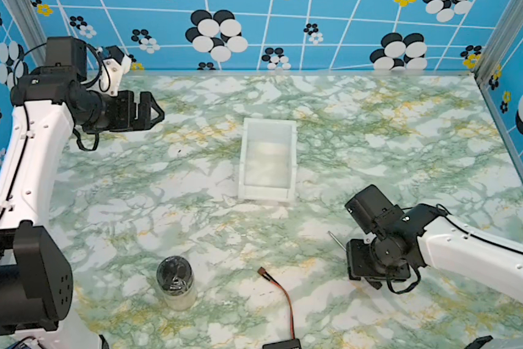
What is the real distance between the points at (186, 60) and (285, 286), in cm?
65.1
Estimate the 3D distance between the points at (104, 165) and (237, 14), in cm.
48.7
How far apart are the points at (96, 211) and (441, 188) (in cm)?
76.3
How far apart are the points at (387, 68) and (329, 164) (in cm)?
39.0
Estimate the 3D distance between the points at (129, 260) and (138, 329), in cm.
13.4
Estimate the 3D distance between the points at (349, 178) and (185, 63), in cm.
53.4
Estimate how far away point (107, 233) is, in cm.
94.0
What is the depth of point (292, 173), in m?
0.95
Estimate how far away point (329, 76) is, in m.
1.22
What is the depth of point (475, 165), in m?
1.03
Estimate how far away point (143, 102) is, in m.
0.75
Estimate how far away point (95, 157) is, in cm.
105.8
